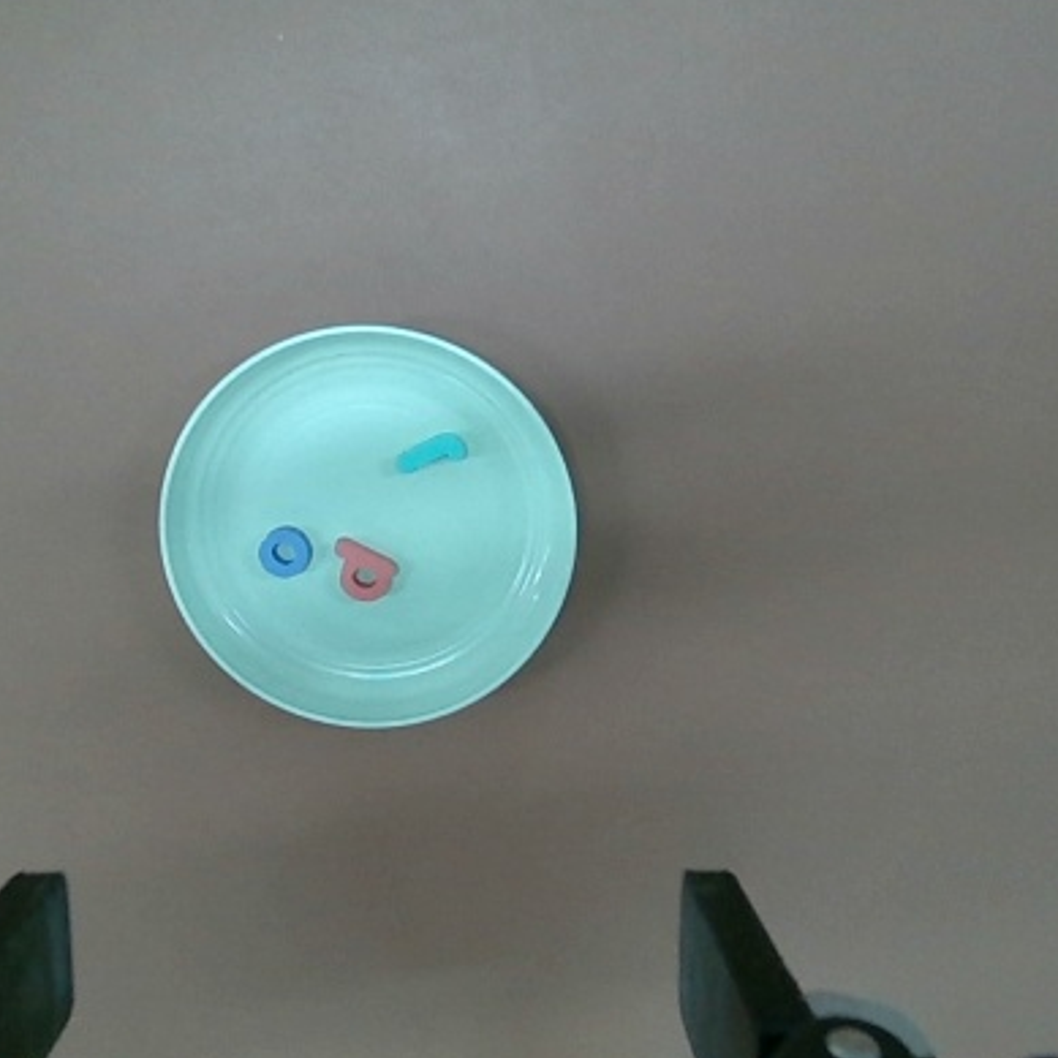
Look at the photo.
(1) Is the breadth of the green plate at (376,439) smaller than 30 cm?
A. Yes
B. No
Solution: A
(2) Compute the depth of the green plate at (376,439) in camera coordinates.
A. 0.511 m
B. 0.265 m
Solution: A
